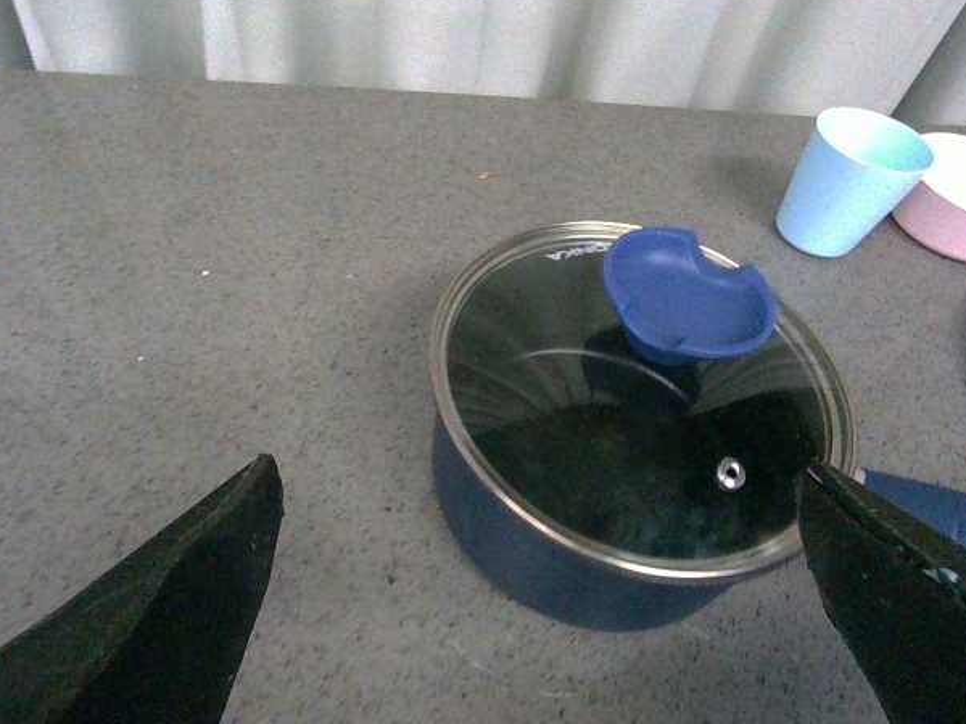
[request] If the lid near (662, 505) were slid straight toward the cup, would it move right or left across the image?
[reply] right
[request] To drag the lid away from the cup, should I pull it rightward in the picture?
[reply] no
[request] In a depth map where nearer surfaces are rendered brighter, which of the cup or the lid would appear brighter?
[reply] the lid
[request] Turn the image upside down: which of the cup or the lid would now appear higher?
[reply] the lid
